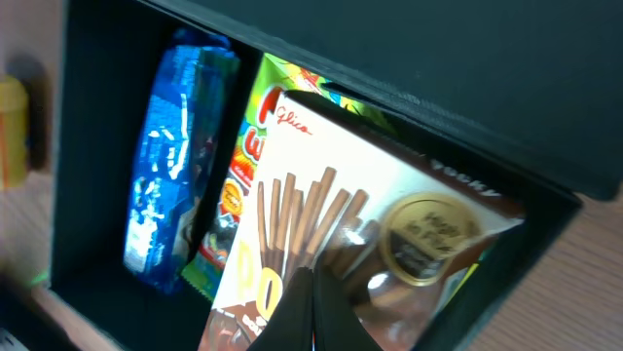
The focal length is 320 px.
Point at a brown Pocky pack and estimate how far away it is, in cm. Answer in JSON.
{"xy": [353, 213], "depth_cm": 9.4}
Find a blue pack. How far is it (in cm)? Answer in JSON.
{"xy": [198, 68], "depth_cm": 15.8}
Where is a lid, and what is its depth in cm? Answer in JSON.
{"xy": [500, 69], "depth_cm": 8.4}
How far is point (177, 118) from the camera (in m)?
0.168
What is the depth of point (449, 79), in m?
0.086
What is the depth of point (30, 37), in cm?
26.1
